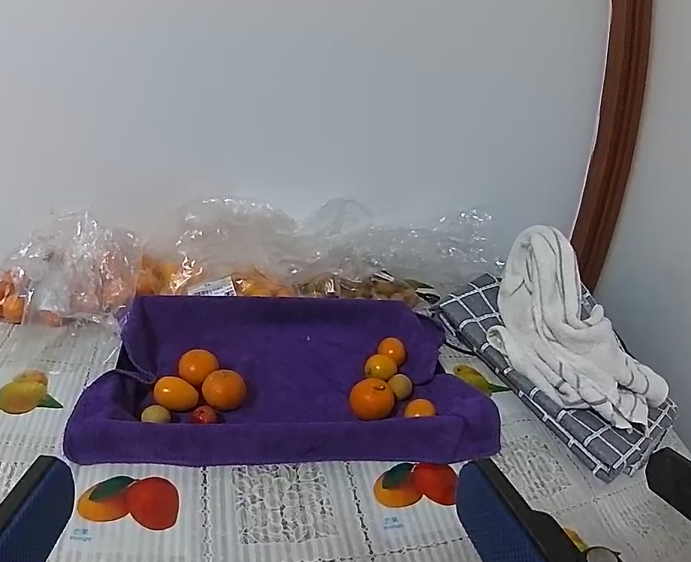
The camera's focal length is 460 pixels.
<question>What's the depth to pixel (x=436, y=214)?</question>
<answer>70.3 cm</answer>
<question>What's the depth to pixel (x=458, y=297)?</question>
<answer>60.6 cm</answer>
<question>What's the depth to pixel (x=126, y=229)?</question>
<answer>58.9 cm</answer>
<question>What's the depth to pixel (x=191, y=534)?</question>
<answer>29.2 cm</answer>
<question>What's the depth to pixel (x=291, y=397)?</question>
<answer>44.2 cm</answer>
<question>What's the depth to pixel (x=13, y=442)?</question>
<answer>31.8 cm</answer>
